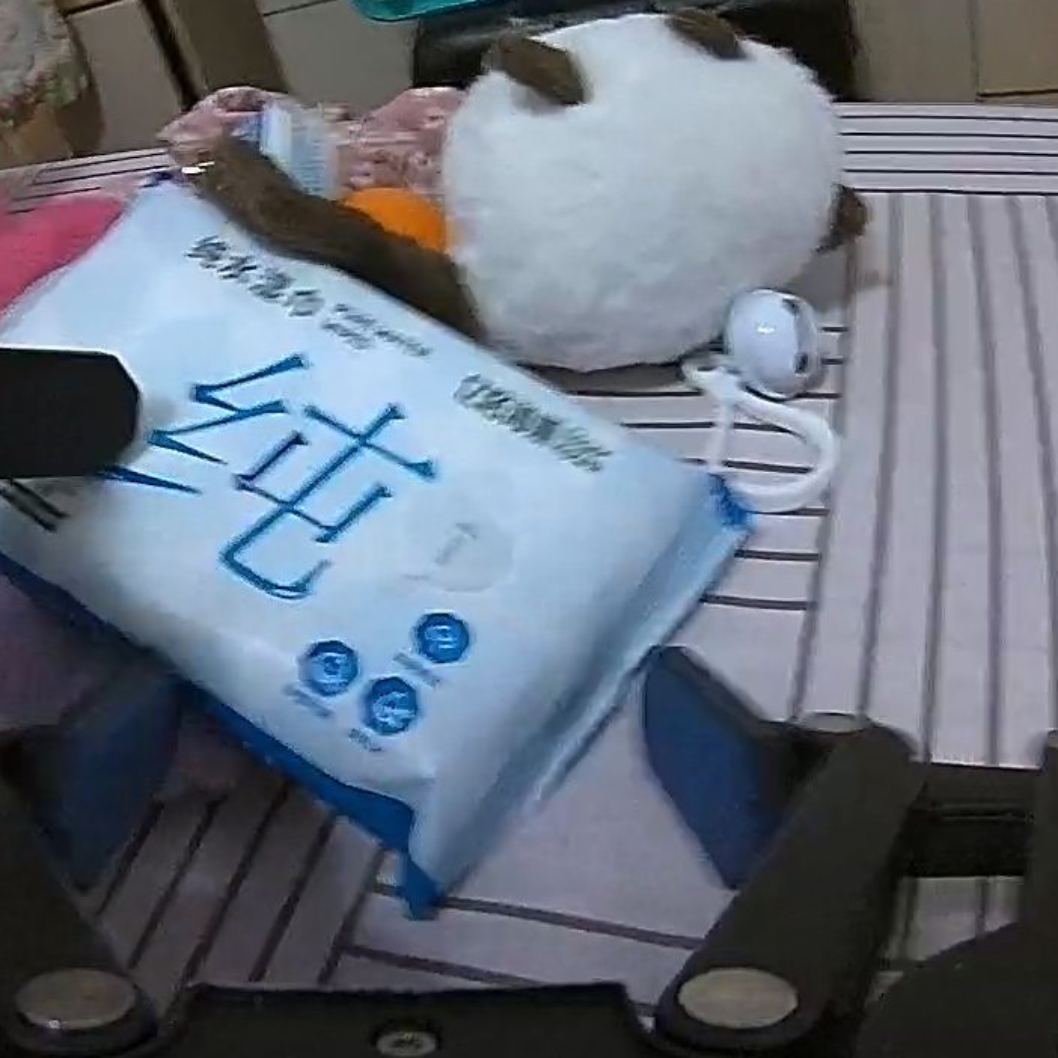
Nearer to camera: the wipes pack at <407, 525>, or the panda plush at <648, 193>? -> The wipes pack, I think.
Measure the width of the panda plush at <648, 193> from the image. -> 78 millimetres wide.
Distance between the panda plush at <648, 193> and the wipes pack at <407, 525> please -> It comes to 83 millimetres.
